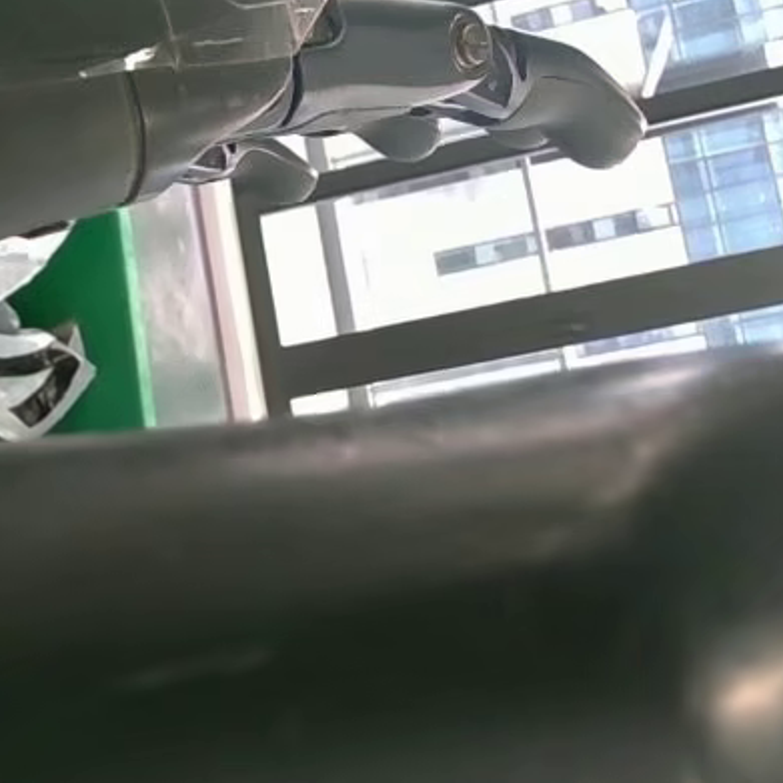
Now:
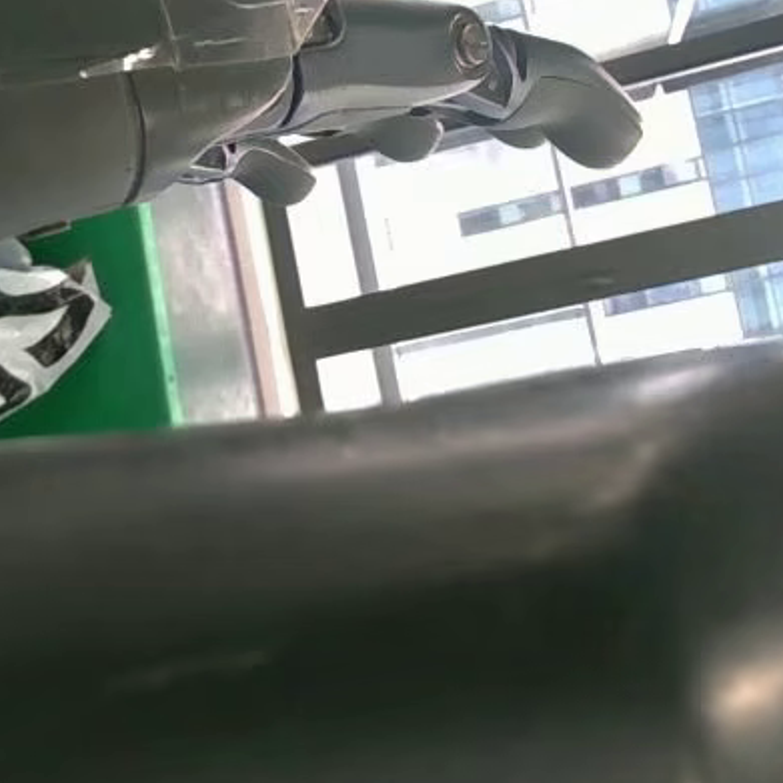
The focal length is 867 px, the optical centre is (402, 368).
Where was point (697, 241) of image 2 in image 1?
[669, 289]
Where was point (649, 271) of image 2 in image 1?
[621, 319]
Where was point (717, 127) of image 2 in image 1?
[690, 173]
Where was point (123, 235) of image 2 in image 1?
[109, 290]
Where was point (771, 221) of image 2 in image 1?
[742, 271]
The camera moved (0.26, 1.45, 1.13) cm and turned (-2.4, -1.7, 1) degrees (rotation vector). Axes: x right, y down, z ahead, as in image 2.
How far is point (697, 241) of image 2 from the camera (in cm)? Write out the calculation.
In image 1: (669, 289)
Lens distortion: small
With the camera's turn undone = (669, 289) rotated by (2.4, 1.7, -1) degrees = (697, 246)
Disparity in y = 246 - 241 = 5 px, too small to triangulate
Estimated depth ~ 232.2 cm
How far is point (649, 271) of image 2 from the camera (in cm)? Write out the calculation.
In image 1: (621, 319)
Lens distortion: small
With the camera's turn undone = (621, 319) rotated by (2.4, 1.7, -1) degrees = (648, 278)
Disparity in y = 278 - 271 = 7 px, too small to triangulate
Estimated depth ~ 236.2 cm
